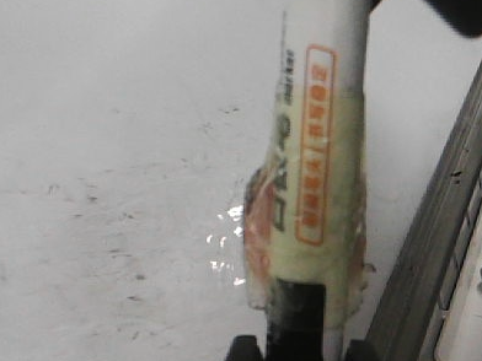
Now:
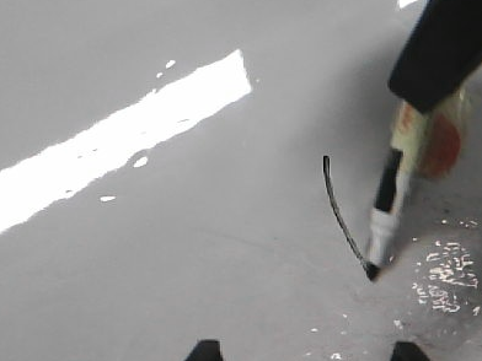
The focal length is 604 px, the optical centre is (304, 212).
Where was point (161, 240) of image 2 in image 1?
out of view
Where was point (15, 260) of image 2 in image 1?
out of view
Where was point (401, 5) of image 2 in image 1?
out of view
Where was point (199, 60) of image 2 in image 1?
out of view
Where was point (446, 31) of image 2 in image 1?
moved
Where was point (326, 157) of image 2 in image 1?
out of view
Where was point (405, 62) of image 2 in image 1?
moved
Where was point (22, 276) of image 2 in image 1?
out of view
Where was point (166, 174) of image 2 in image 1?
out of view
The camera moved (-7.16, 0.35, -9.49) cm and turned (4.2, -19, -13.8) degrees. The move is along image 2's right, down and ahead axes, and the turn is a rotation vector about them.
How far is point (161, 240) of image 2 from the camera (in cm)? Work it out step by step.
Same point in image 1: out of view, so can't triangulate
Depth by eye ≈ 25.5 cm
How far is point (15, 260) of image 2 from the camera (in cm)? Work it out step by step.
Same point in image 1: out of view, so can't triangulate
Depth by eye ≈ 23.4 cm
